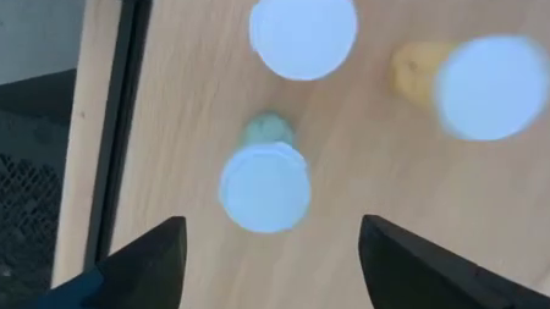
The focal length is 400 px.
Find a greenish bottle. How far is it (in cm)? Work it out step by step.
Location: (267, 183)
Edges: (223, 172), (308, 172)
Span in pixels = 308 − 223 = 85 px
True span ≈ 2.4 cm
Distance = focal length × true span ÷ span in pixels = 400 × 2.4 ÷ 85 = 11.3 cm
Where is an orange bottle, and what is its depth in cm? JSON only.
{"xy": [472, 87], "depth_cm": 10.1}
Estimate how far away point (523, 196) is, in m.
0.169
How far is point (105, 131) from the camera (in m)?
0.200
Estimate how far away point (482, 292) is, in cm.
6.4
